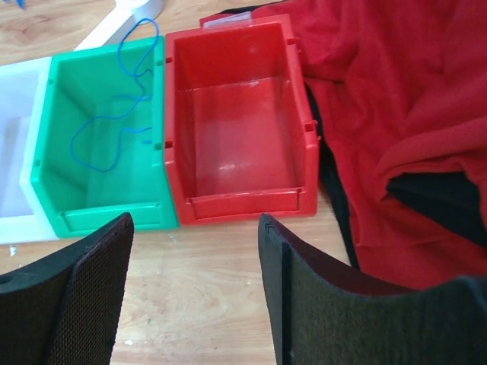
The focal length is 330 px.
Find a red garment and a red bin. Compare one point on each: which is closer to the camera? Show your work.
Red garment: pixel (419, 66), depth ≈ 31.1 cm
Red bin: pixel (240, 123), depth ≈ 35.4 cm
Comparison: 31.1 < 35.4
Closer: red garment
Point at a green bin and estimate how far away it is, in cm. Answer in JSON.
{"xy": [85, 195], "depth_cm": 35.1}
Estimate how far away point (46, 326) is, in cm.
6.8
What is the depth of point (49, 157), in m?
0.296
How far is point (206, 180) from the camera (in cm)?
33.6
